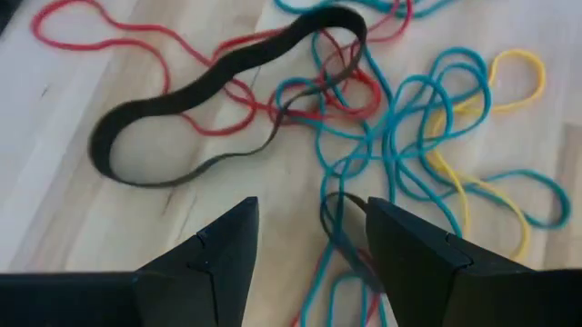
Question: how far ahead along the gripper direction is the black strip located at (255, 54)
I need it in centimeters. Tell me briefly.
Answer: Around 7.7 centimetres forward.

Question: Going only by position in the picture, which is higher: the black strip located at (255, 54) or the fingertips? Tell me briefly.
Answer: The black strip located at (255, 54) is higher in the picture.

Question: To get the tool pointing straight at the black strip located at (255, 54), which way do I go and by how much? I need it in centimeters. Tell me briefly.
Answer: About 2.9 centimetres left and 5.4 centimetres up.

